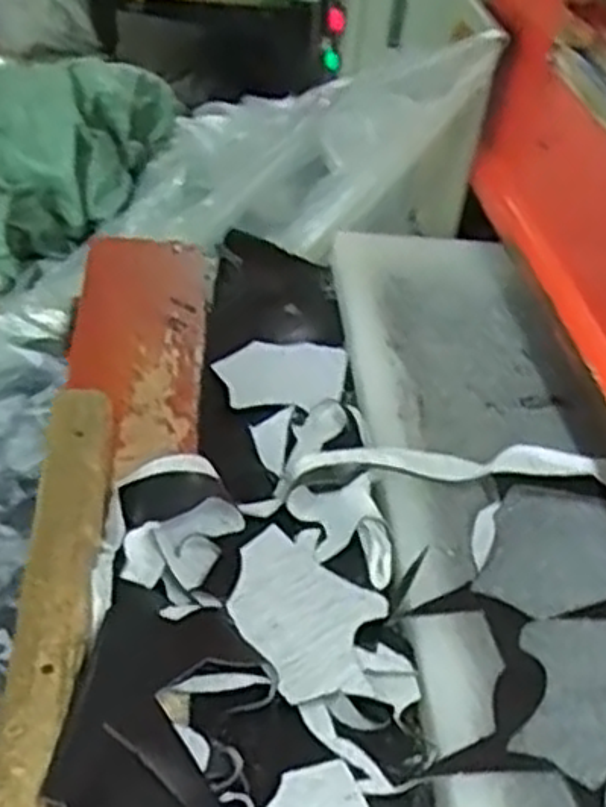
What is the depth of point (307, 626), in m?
0.621
